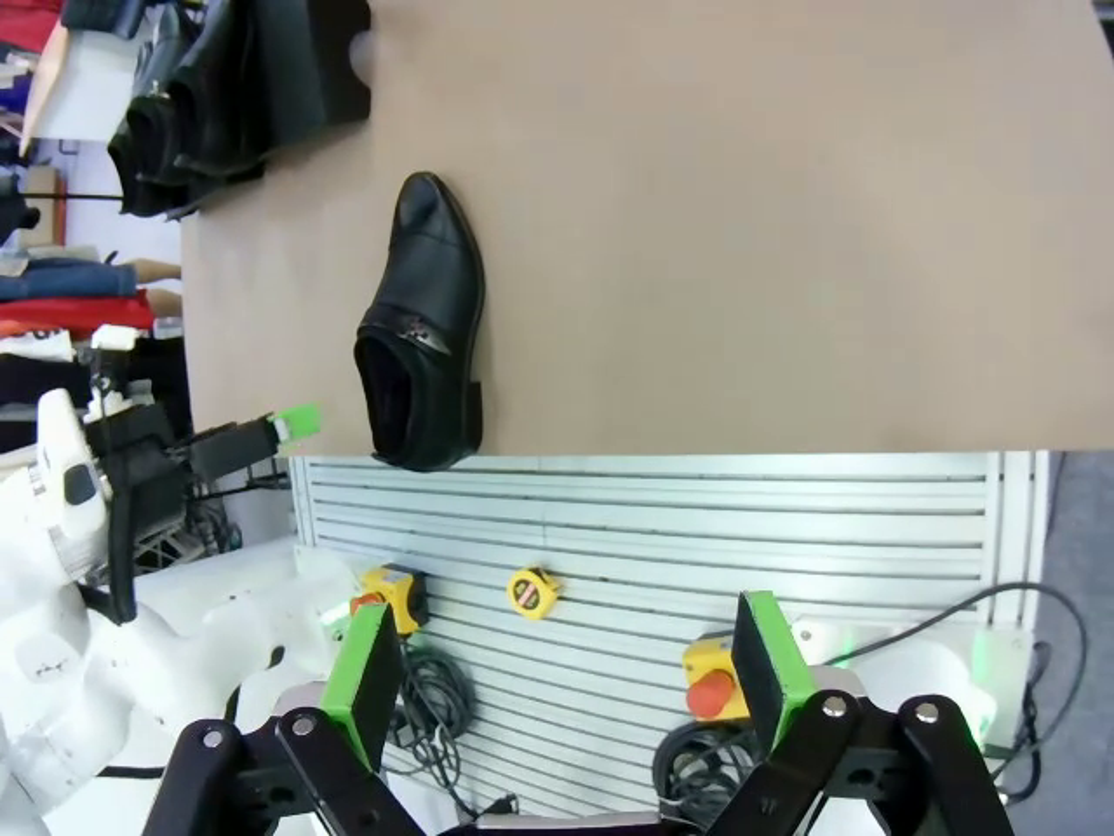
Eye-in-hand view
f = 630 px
I want to know how far the shoe @ (x=415, y=338) is from the camera. Give it in millimetres. Return JSON.
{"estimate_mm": 515}

Before I pick it up, is the shoe @ (x=415, y=338) wider than 200 millimeters? Return JSON.
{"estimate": false}

